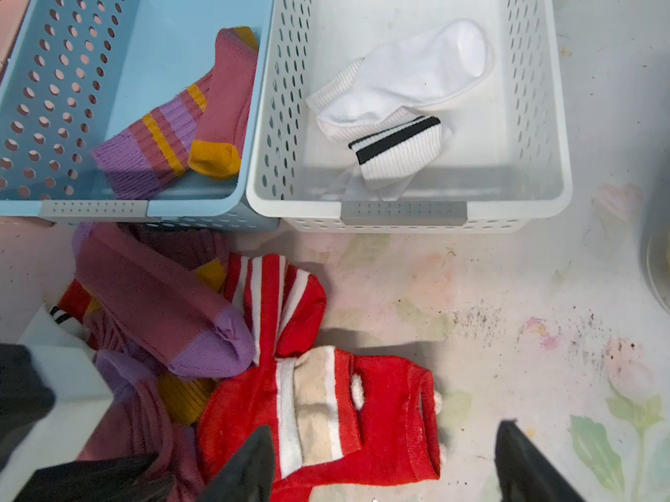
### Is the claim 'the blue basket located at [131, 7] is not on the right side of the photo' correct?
yes

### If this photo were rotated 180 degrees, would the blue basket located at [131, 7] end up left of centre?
no

